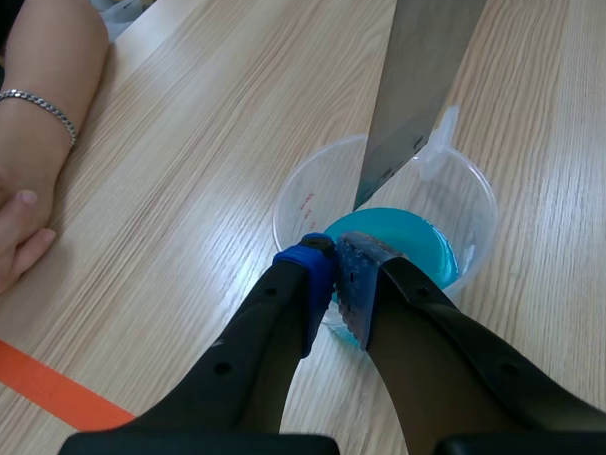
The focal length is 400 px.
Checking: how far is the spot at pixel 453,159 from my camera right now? 17.8 cm
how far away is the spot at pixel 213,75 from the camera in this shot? 39.4 cm
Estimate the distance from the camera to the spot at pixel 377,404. 20.3 cm
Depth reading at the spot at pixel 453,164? 17.9 cm
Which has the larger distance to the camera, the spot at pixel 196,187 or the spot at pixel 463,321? the spot at pixel 196,187
